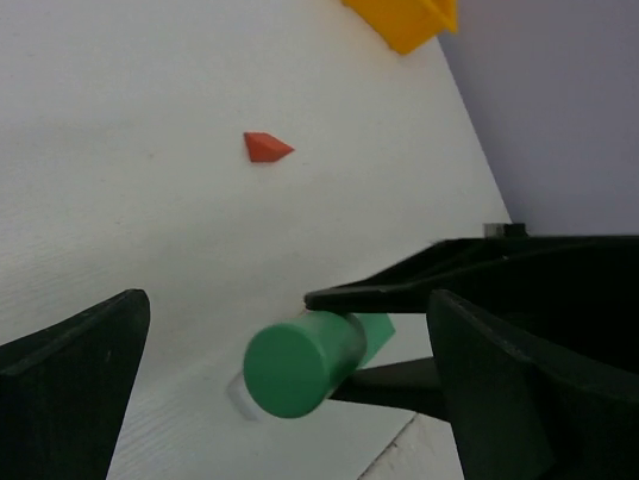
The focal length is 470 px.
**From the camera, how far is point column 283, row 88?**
It's roughly 46.7 centimeters from the lens.

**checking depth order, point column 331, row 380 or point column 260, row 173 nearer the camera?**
Should be point column 331, row 380.

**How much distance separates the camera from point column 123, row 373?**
Roughly 12.9 centimeters from the viewpoint.

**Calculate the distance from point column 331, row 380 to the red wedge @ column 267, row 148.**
Roughly 28.8 centimeters in a straight line.

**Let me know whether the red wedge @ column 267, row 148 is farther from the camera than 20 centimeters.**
Yes

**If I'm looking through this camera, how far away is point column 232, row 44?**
I'd say 43.2 centimeters.

